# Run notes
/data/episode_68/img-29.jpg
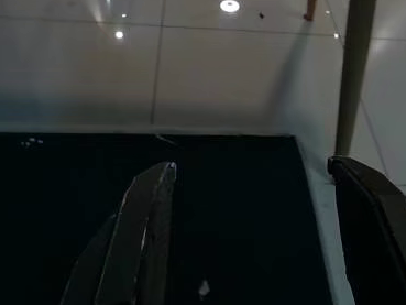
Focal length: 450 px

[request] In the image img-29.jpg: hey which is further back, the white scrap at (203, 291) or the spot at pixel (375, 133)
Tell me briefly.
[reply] That would be the spot at pixel (375, 133).
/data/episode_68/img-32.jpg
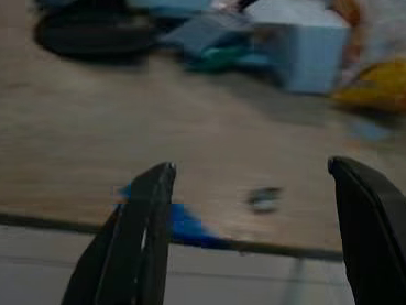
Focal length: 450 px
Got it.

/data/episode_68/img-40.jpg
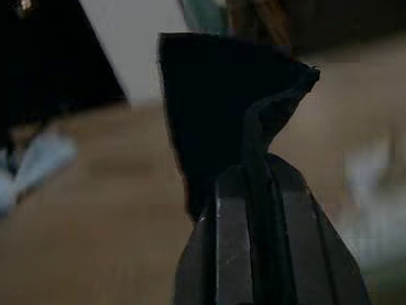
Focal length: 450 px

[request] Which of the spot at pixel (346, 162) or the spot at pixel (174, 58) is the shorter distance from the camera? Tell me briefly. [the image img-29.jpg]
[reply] The spot at pixel (346, 162) is nearer the lens.
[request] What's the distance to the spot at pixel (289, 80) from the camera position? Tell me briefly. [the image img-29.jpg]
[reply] Depth: 1.234 metres.
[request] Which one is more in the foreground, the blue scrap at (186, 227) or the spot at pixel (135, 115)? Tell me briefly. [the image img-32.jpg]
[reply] the blue scrap at (186, 227)
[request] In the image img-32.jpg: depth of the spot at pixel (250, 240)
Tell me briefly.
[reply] The spot at pixel (250, 240) sits about 0.239 metres away.
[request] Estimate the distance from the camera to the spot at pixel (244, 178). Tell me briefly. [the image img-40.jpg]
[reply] About 0.093 metres from the camera.
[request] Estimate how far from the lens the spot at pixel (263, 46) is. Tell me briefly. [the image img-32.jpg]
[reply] Around 0.396 metres.
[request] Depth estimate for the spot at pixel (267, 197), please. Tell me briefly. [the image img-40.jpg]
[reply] Roughly 0.086 metres.
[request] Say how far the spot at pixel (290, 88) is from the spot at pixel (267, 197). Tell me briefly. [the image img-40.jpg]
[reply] Roughly 0.051 metres in a straight line.
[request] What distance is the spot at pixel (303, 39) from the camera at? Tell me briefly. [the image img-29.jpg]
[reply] 1.357 metres from the camera.
